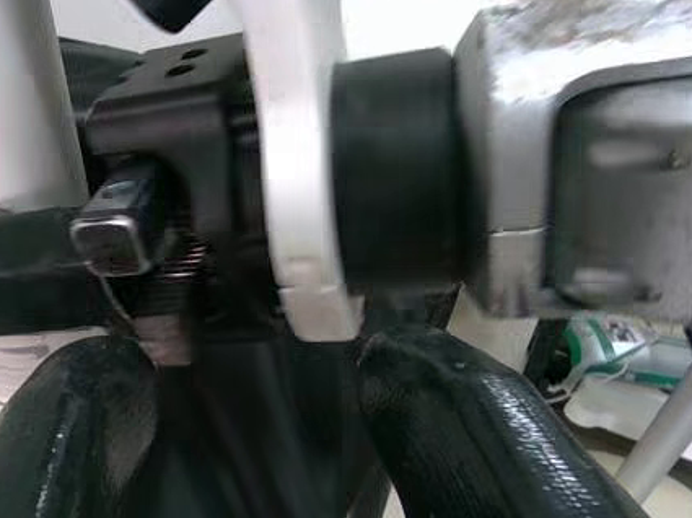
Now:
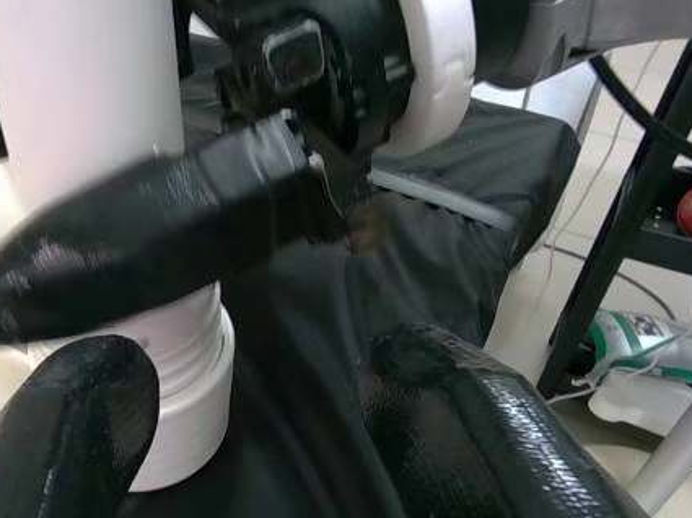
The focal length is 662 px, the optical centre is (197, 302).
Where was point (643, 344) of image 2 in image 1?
[617, 350]
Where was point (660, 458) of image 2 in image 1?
[634, 461]
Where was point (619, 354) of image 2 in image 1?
[594, 360]
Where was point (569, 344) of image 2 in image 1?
[545, 351]
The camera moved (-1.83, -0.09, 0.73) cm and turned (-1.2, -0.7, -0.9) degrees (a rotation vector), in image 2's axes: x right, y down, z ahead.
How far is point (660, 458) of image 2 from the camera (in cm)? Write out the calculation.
Same point in image 1: (634, 461)
Lens distortion: small
With the camera's turn undone = (634, 461) rotated by (1.2, 0.7, 0.9) degrees = (641, 455)
Shift in x = 641 - 660 = -19 px
Pixels from centre = 641 - 197 = 444 px
Depth = (focal length · move right - pixels from centre · move ahead) / shift = (662 · (-1.83) - 444 · 0.73) / (-19) = (-1211.46 - 324.12) / (-19) = -1535.58 / (-19) = 80.8 cm
